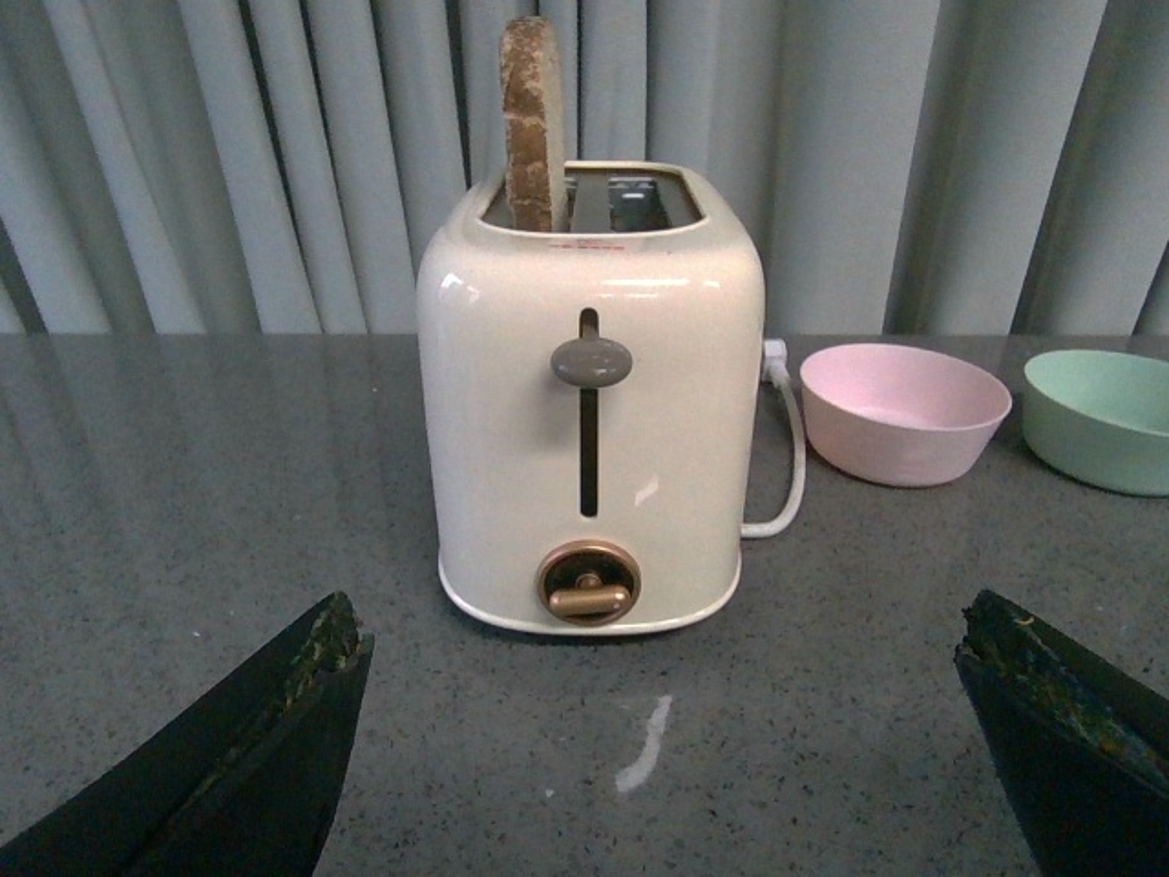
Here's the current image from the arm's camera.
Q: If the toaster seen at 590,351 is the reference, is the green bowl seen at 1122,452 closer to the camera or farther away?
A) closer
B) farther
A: B
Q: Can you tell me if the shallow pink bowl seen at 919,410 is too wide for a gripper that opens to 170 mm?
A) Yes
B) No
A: B
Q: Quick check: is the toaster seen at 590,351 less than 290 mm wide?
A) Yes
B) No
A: A
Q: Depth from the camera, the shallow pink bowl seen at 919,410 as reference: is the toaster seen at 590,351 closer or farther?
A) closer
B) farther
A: A
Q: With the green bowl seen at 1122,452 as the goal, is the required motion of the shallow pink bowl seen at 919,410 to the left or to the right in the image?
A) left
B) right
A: B
